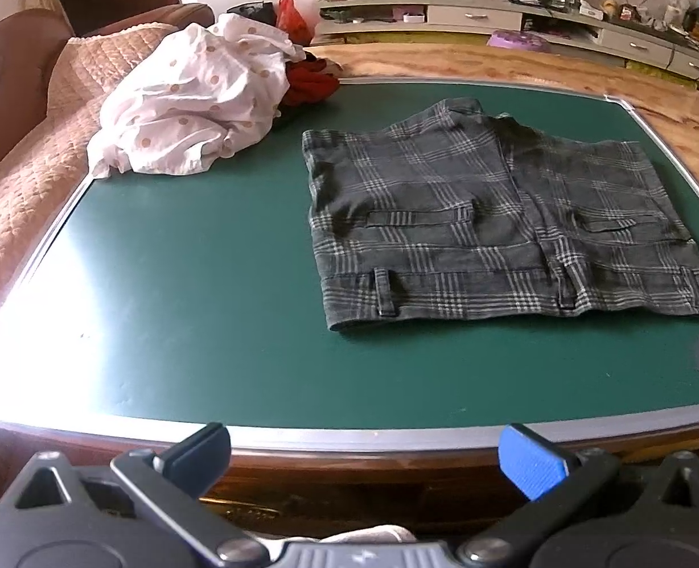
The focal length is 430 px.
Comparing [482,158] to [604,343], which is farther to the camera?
[482,158]

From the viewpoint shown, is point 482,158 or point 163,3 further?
point 163,3

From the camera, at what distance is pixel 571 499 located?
0.067 metres

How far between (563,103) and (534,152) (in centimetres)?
25.2

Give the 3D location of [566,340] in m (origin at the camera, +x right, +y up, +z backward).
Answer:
(0.166, -0.041, -0.296)

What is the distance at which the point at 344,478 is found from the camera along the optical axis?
0.264 metres

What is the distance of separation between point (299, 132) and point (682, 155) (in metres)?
0.606

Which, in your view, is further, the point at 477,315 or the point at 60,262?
the point at 60,262

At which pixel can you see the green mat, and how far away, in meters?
[189,283], 0.372 meters

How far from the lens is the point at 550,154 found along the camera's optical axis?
44.8 centimetres

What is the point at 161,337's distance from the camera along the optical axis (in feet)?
1.089

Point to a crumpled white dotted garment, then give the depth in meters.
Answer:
(189,99), 0.478 meters

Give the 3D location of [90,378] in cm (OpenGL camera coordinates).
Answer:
(-22.3, -7.6, -31.1)

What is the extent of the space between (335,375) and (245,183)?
268 mm

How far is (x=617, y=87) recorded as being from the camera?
0.693 m

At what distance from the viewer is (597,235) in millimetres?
357

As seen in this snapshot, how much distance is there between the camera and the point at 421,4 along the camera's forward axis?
189.9cm

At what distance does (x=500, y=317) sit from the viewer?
0.313 m

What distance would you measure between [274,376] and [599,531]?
26.6cm
